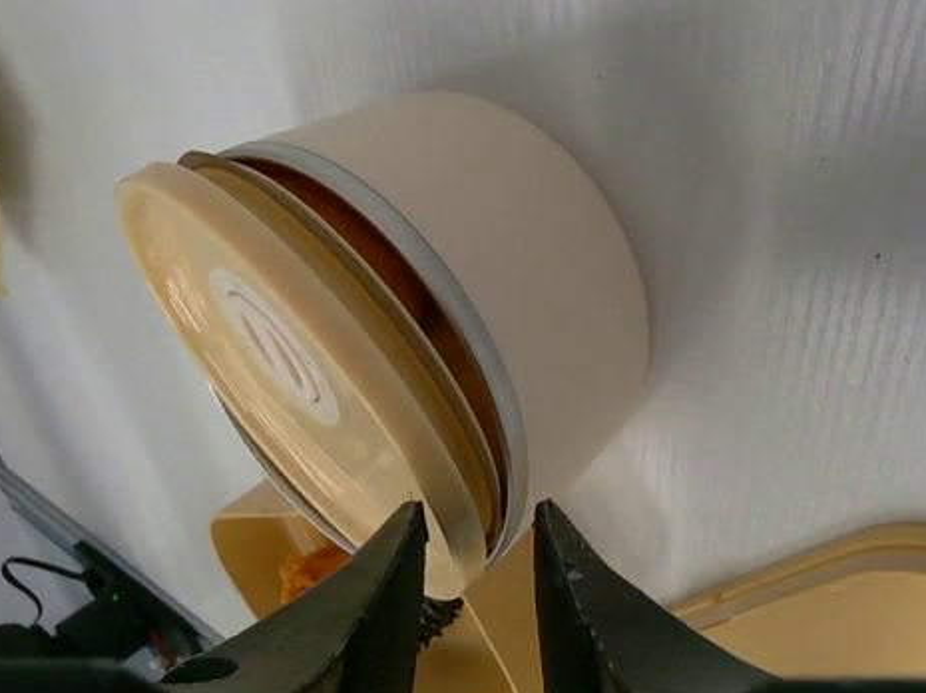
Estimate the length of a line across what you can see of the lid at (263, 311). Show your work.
Real size ≈ 10.1 cm
Opposite edges: (142, 170), (481, 566)
Size in pixels = √((481 − 142)² + (566 − 170)²) = 521 px
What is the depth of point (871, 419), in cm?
17.1
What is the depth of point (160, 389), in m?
0.435
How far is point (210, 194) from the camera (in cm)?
14.2
